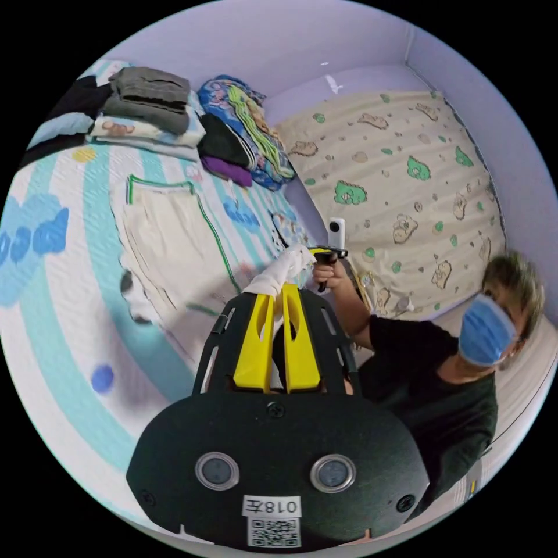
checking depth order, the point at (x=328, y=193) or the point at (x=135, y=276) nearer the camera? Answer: the point at (x=135, y=276)
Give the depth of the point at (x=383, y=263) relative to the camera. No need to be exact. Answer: about 1.5 m
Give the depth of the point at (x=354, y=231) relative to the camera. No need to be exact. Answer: about 1.5 m
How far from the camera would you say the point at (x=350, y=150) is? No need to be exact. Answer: about 1.2 m
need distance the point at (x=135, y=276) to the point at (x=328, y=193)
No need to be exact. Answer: about 1.6 m
